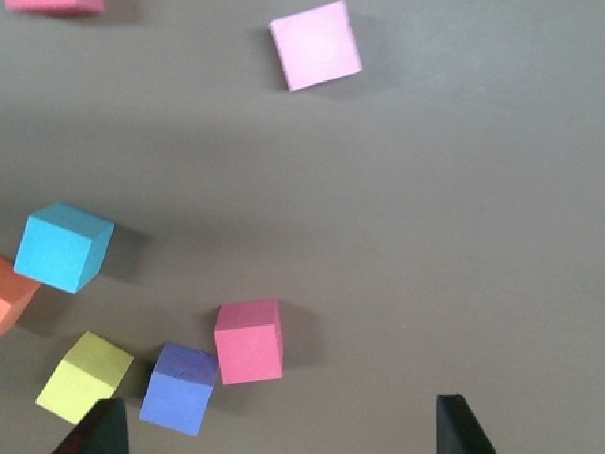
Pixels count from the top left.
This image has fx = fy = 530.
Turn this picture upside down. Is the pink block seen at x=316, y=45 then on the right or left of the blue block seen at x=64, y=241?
Left
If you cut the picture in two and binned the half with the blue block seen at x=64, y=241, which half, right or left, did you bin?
Left
